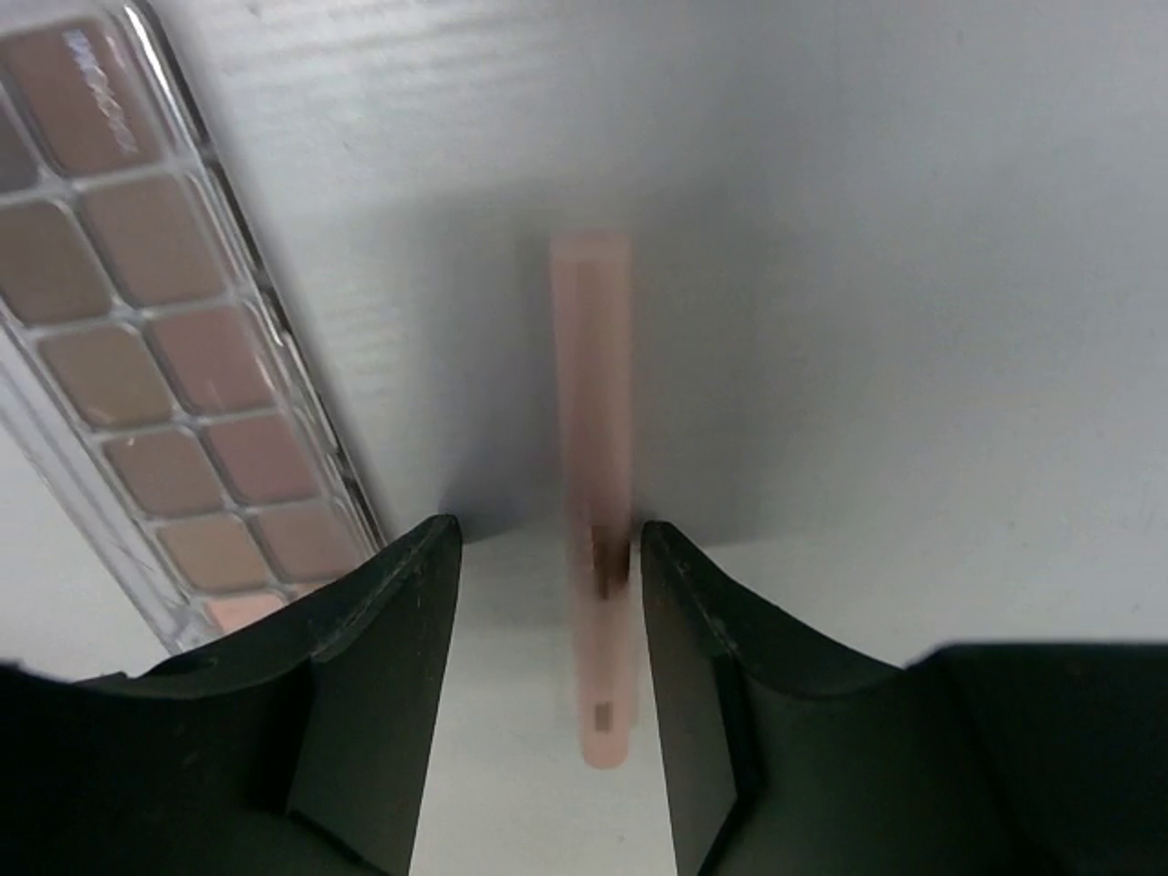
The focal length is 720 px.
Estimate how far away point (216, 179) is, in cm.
10.9
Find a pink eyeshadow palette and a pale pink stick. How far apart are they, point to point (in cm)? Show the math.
Pink eyeshadow palette: pixel (159, 396), depth ≈ 12.8 cm
Pale pink stick: pixel (590, 263), depth ≈ 11.5 cm
Gap across the image ≈ 8.0 cm
Depth gap = 12.8 - 11.5 = 1.3 cm
Straight-line distance = √(gap across the image² + depth gap²) = √(8.0² + 1.3²) = 8.1 cm
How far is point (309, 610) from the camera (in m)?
0.093
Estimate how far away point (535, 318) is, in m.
0.123
